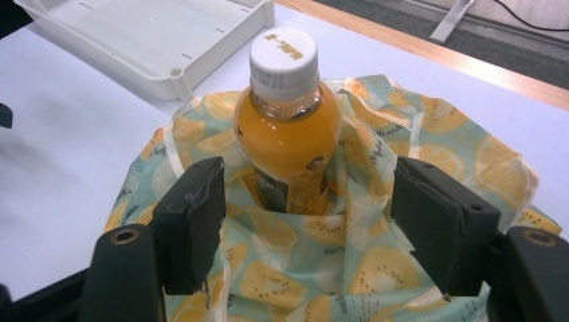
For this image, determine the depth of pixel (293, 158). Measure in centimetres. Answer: That's 14.7 centimetres.
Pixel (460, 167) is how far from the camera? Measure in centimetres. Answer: Approximately 19.4 centimetres.
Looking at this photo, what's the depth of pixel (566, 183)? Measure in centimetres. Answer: Its depth is about 26.6 centimetres.
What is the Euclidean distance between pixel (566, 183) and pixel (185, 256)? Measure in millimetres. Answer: About 344 millimetres apart.
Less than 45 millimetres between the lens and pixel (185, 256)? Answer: no
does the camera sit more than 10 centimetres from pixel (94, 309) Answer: no
